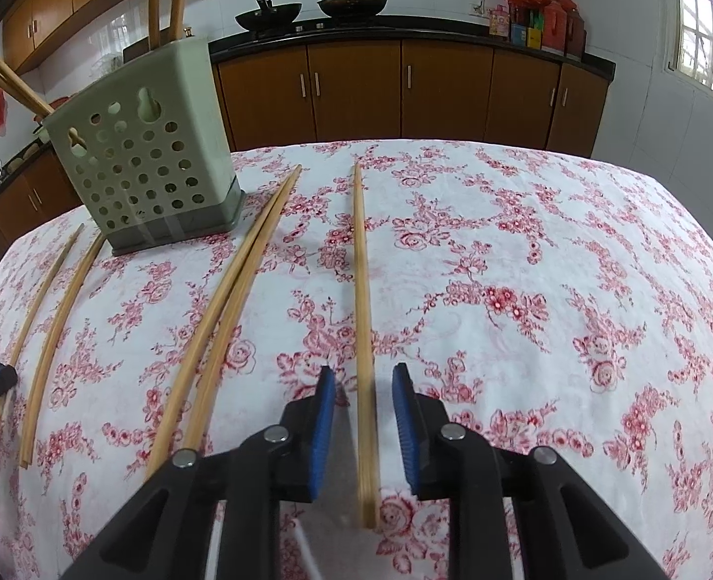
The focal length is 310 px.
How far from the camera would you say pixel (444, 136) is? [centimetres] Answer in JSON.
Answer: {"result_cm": 125.7}
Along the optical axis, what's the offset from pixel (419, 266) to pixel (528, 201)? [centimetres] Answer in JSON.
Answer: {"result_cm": 5.0}
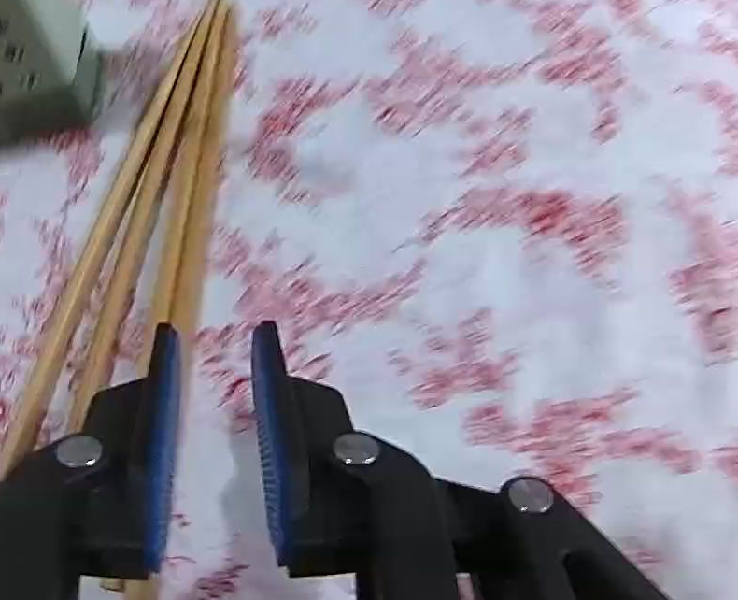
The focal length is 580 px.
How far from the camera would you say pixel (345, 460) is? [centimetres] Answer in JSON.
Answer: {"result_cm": 8.2}
